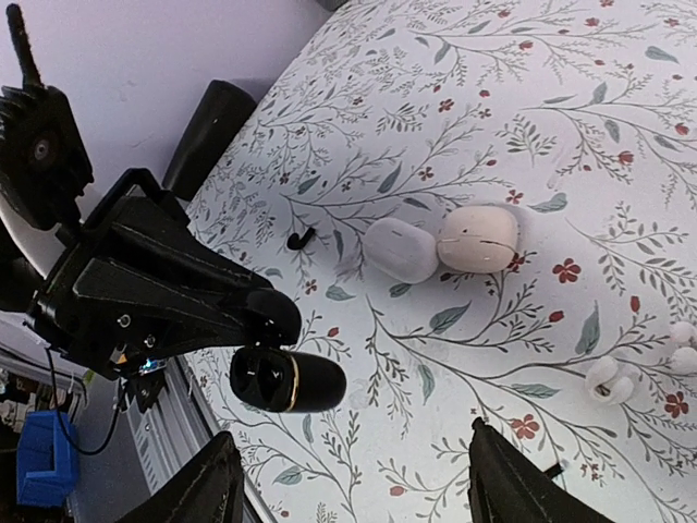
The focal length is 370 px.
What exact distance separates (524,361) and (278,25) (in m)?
0.716

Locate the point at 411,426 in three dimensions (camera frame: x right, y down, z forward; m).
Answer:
(0.039, 0.108, 0.222)

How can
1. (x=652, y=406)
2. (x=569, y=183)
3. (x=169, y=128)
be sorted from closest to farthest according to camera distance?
(x=652, y=406) < (x=569, y=183) < (x=169, y=128)

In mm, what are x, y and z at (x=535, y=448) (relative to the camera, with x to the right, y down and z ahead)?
(103, 105, 171)

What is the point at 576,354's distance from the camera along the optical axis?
7.01 inches

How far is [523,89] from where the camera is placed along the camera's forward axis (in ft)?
0.895

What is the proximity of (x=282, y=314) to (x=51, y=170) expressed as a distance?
0.105m

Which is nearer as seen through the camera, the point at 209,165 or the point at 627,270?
the point at 627,270

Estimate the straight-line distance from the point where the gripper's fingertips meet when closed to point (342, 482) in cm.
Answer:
17.3

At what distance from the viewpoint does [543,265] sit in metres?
0.212

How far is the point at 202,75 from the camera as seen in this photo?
1.927 feet

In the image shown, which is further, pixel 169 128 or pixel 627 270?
pixel 169 128

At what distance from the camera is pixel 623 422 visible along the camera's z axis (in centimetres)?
14.6

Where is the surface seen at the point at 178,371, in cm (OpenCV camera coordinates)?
(-21.3, 13.9, 41.3)

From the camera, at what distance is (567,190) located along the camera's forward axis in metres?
0.219

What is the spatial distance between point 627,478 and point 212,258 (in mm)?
232

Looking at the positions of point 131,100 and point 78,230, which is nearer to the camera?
point 78,230

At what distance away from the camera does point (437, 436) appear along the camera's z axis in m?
0.209

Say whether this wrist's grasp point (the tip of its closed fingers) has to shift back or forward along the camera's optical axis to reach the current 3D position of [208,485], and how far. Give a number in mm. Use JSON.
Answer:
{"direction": "back", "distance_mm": 23}

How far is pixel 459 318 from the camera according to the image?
9.20 inches

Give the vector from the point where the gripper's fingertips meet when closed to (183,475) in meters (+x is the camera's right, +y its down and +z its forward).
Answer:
(-0.039, -0.004, -0.026)

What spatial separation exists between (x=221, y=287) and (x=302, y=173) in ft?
0.945

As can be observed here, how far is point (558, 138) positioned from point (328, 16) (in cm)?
63.9

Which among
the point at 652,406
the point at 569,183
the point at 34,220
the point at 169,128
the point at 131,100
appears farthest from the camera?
the point at 169,128

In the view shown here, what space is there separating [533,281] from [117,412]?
593 mm

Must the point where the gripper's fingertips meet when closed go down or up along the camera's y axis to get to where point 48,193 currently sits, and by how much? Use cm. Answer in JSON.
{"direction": "up", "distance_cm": 7.7}

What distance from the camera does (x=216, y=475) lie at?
7.5cm
